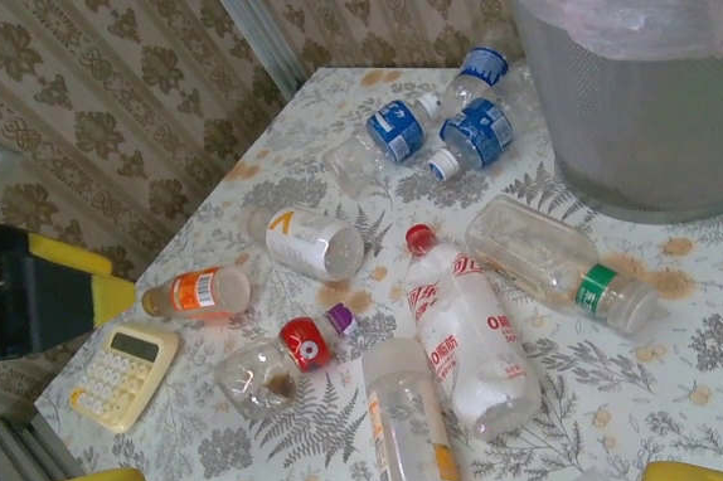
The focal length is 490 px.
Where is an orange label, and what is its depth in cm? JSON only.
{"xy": [190, 292], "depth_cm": 56.9}
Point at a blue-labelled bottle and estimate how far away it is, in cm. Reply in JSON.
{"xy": [392, 135], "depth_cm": 58.9}
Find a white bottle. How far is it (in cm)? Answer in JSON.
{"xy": [467, 336], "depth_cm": 40.2}
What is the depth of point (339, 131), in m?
0.732
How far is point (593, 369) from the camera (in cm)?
39.1
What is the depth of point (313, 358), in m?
0.472
